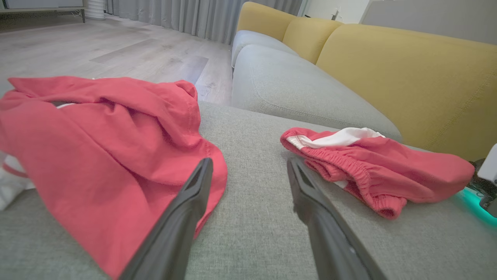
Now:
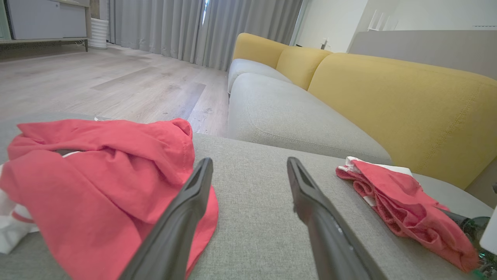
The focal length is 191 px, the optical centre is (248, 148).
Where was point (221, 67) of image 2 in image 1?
[225, 40]
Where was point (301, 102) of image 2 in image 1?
[310, 75]
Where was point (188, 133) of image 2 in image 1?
[192, 95]
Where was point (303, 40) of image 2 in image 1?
[312, 10]
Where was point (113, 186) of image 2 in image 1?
[114, 141]
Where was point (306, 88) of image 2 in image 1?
[315, 62]
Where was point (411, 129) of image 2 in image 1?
[425, 105]
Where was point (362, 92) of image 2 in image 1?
[375, 66]
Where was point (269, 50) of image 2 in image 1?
[276, 21]
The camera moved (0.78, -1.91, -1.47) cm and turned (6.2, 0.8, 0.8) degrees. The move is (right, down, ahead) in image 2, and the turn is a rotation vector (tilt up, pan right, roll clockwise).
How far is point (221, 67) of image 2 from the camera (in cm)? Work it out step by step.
Match in image 1: (225, 40)
Lens distortion: small
Corrected for the turn = (225, 40) rotated by (-6.2, -0.8, -0.8) degrees = (222, 66)
Shift in x = 222 - 221 = 1 px, too small to triangulate
Depth ≈ 329.7 cm
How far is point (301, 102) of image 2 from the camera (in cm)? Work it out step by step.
Match in image 1: (310, 75)
Lens distortion: small
Corrected for the turn = (310, 75) rotated by (-6.2, -0.8, -0.8) degrees = (304, 97)
Shift in y = 97 - 102 = -5 px, too small to triangulate
Depth ≈ 88.6 cm
